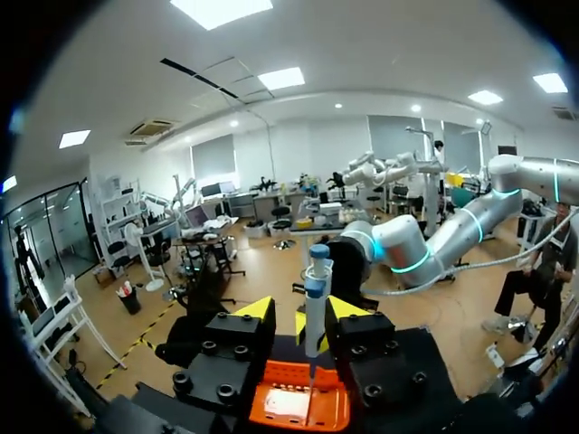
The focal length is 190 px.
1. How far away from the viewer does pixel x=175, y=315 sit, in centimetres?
about 161.5 centimetres
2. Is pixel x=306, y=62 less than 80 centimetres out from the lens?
nope
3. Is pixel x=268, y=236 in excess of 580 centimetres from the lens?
nope
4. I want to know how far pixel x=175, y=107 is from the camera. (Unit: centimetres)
about 218.0 centimetres
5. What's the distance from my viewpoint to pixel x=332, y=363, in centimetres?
about 40.8 centimetres
